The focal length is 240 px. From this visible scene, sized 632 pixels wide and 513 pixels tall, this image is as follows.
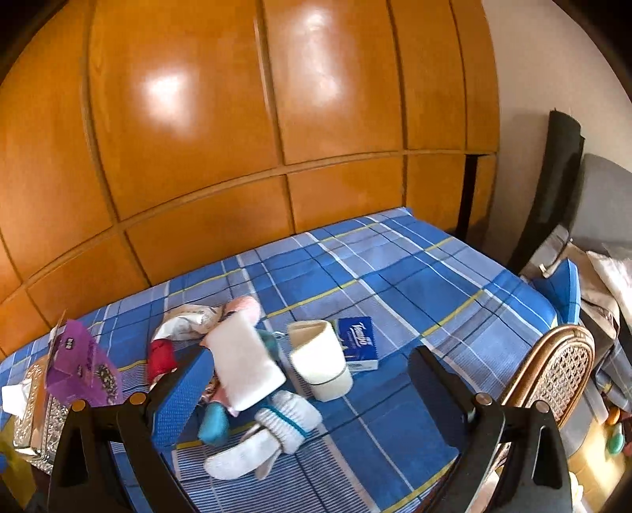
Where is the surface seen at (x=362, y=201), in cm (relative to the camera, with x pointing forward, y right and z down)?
(62.8, 14.1, -20.2)

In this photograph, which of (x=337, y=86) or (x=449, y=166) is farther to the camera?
(x=449, y=166)

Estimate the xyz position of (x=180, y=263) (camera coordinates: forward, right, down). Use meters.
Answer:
(0.495, -0.295, -0.029)

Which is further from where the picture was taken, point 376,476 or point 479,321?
point 479,321

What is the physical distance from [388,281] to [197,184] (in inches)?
16.18

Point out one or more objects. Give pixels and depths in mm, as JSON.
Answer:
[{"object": "blue tissue pack", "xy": [362, 343], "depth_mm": 271}]

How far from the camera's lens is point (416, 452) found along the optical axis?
0.568ft

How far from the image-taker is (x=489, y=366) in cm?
22.9

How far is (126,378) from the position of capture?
0.268 meters

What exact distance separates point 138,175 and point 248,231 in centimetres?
28.0

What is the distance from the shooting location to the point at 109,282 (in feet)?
1.393

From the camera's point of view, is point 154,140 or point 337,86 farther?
point 337,86

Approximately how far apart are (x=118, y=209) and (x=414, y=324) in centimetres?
58.0

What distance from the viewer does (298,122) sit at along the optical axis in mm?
451

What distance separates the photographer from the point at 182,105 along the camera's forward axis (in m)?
0.329

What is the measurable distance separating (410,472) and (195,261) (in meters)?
0.546

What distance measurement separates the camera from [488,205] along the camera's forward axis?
0.915 metres

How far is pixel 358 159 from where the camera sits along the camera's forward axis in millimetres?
557
